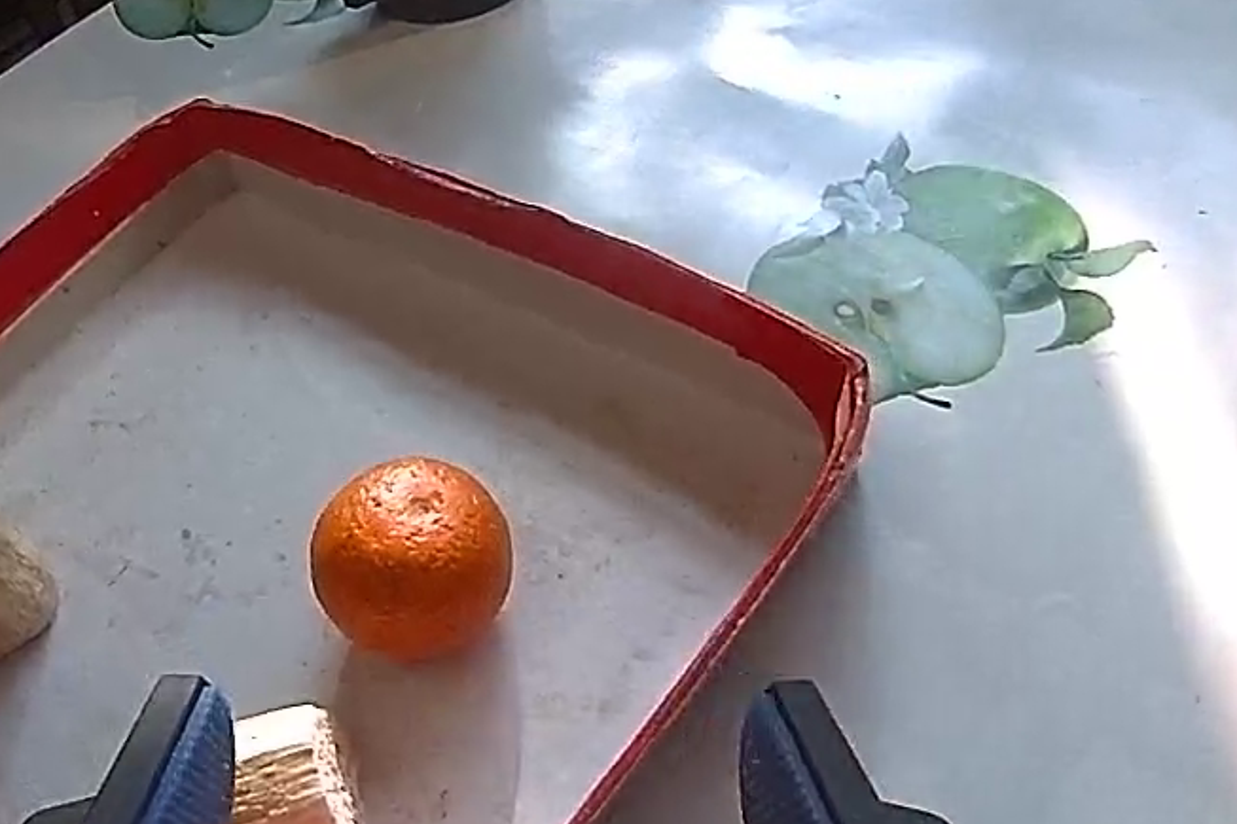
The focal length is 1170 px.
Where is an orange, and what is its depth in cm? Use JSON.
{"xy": [412, 548], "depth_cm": 19.8}
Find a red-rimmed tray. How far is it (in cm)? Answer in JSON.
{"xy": [254, 307], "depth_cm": 28.9}
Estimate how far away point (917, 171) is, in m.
0.278
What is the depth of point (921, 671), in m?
0.196
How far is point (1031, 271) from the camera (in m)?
0.249
